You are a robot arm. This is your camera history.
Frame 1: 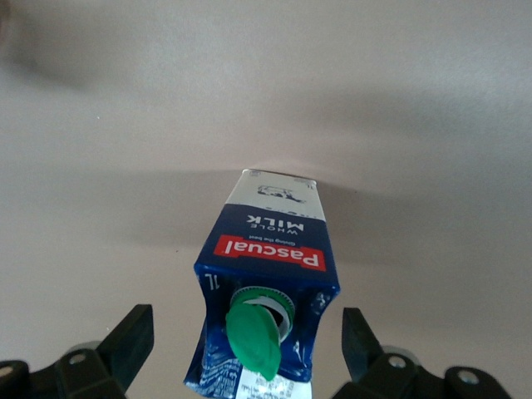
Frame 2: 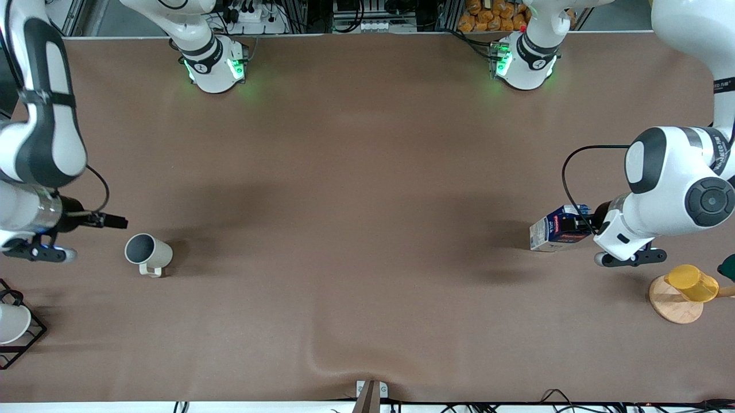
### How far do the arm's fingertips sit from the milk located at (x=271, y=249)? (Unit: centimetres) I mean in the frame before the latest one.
4.0

